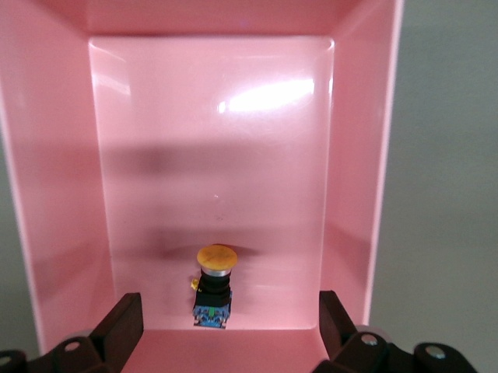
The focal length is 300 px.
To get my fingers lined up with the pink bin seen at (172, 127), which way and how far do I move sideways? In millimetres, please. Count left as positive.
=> +60
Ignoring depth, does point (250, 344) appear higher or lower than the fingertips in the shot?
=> lower
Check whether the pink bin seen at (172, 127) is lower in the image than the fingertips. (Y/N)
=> N
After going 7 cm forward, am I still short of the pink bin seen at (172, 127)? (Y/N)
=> Y
